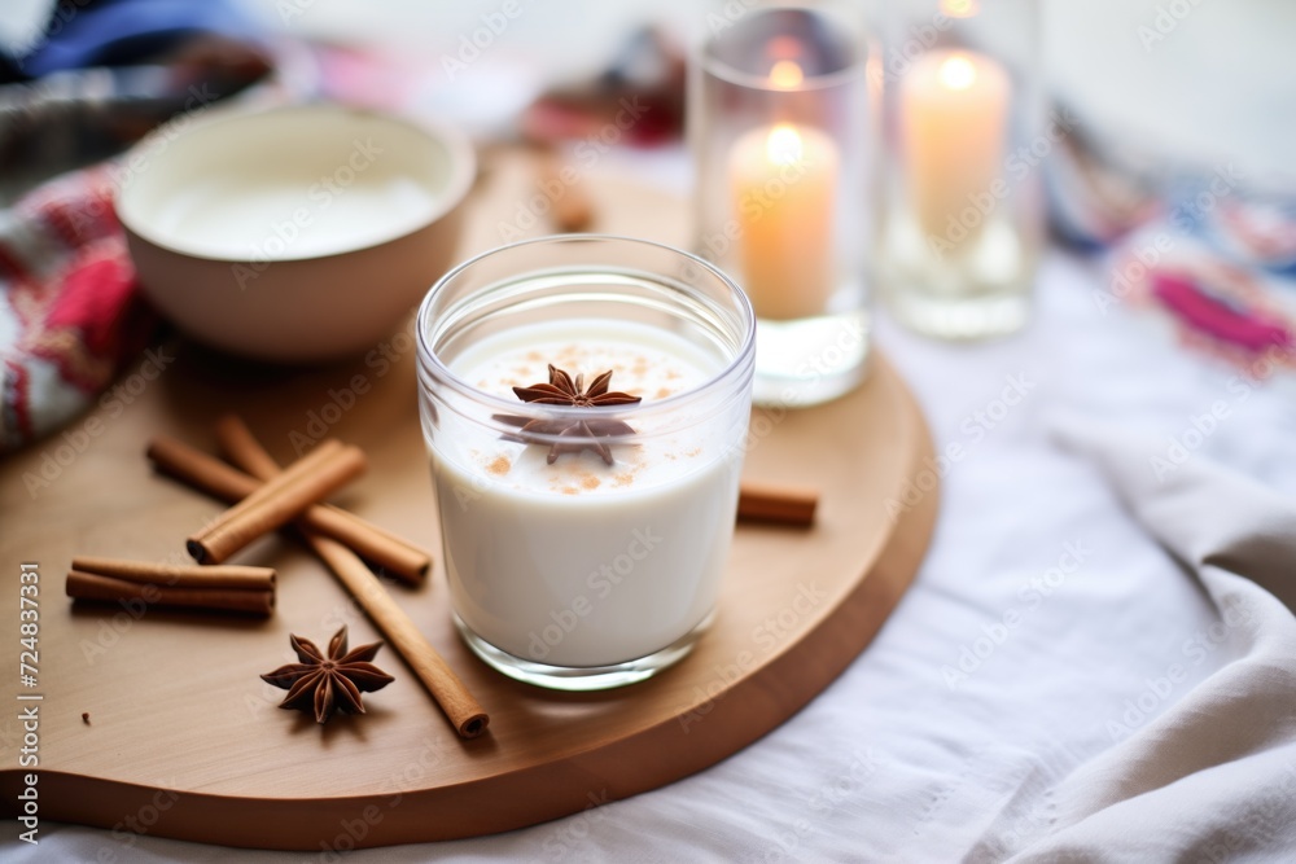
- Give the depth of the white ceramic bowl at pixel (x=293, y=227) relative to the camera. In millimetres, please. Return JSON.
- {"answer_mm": 575}
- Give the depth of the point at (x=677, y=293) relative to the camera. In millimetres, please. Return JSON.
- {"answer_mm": 483}
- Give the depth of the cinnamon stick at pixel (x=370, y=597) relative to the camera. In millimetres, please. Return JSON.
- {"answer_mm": 495}
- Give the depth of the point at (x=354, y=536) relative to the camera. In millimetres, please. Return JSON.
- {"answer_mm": 510}
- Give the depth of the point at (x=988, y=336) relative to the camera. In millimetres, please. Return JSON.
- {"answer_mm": 627}
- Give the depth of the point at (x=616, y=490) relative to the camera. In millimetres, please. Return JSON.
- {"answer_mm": 440}
